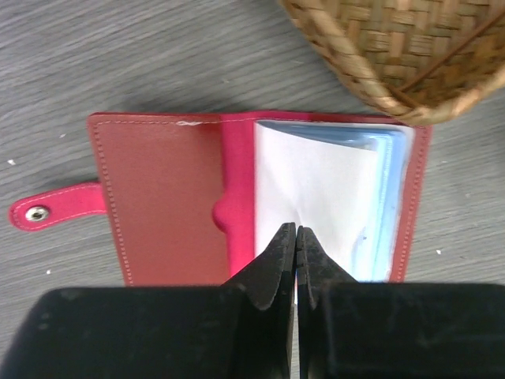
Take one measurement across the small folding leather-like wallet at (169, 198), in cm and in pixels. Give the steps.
Physical span ≈ 20.4 cm
Opposite edges: (19, 200), (419, 196)
Span in pixels = √((419 - 19)² + (200 - 196)²) = 400 px
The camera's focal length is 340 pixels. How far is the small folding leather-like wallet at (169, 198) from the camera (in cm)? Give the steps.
Depth = focal length × physical span / span in pixels = 340 × 20.4 / 400 = 17.3 cm
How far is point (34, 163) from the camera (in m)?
0.183
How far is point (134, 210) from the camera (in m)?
0.172
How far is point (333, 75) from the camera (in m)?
0.157
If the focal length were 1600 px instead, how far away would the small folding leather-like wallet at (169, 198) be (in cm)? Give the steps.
Depth = focal length × physical span / span in pixels = 1600 × 20.4 / 400 = 81.6 cm
